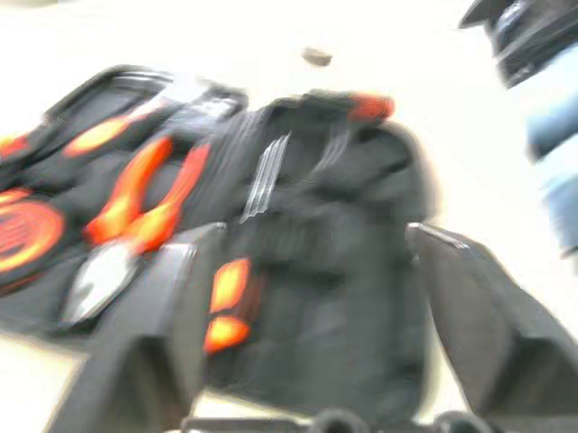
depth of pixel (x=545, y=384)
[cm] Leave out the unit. 6
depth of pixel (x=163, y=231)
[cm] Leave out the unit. 20
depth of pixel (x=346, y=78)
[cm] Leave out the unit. 38
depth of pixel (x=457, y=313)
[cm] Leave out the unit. 8
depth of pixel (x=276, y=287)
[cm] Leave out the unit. 20
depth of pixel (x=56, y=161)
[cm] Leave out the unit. 23
